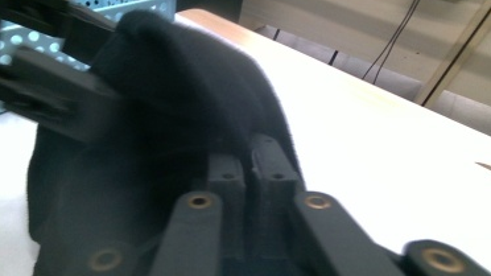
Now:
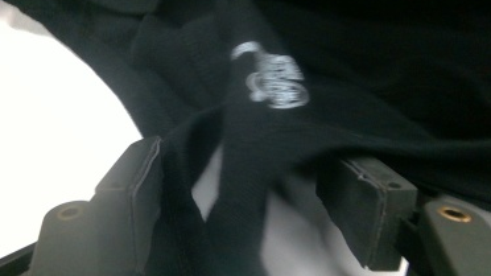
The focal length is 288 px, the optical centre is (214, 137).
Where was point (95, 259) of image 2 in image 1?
on the gripper
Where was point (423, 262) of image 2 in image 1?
on the gripper
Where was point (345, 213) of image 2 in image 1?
on the gripper
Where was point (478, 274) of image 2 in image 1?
on the gripper
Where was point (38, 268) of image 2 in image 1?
on the gripper
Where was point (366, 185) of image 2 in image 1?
on the gripper
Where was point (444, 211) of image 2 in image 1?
on the gripper
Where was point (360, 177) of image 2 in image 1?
on the gripper
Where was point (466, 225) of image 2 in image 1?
on the gripper
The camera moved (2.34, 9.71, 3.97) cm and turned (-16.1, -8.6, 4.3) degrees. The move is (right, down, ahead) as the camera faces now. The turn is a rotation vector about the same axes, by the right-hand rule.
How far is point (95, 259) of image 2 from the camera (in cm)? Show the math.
Same point in image 1: it moves with the camera, so can't triangulate
Depth ≈ 5.3 cm
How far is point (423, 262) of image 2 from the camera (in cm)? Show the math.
Same point in image 1: it moves with the camera, so can't triangulate
Depth ≈ 6.3 cm
